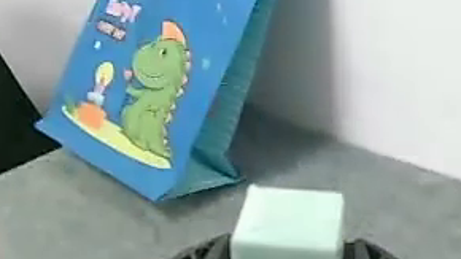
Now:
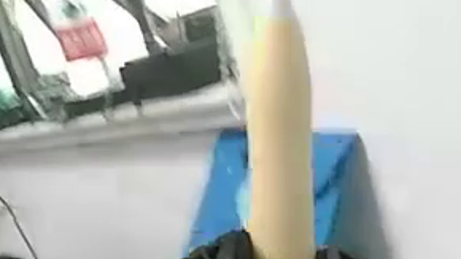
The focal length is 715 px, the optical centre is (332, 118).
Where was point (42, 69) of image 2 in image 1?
out of view
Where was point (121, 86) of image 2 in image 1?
out of view
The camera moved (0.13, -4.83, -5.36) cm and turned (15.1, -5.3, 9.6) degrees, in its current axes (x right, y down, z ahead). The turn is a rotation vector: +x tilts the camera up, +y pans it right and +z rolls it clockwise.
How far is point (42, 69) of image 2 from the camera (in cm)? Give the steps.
In image 1: out of view, so can't triangulate
Depth: about 133.5 cm
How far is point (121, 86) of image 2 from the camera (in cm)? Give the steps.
In image 1: out of view, so can't triangulate
Depth: about 85.6 cm
